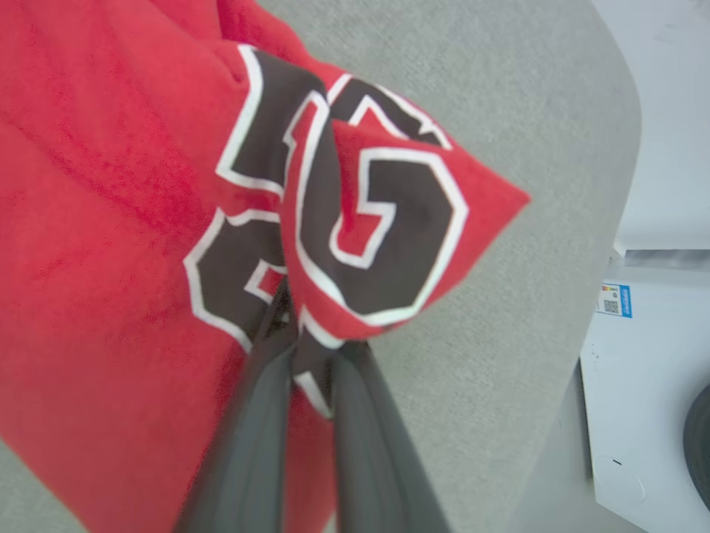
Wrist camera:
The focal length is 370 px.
* **viewer distance to the white washing machine at 669,384 (inches):** 32.7
* **viewer distance to point 508,471 (inches):** 10.7
* **viewer distance to point 698,31 (inches):** 17.2
* **viewer distance to point 616,419 (inches):** 38.6
* **viewer distance to point 199,227 (inches):** 5.0
* **viewer distance to point 612,199 (inches):** 12.7
* **point 698,31 to the white washing machine at 669,384 straight line (inches):** 27.7
* **distance from camera to point 464,354 (inches):** 9.2
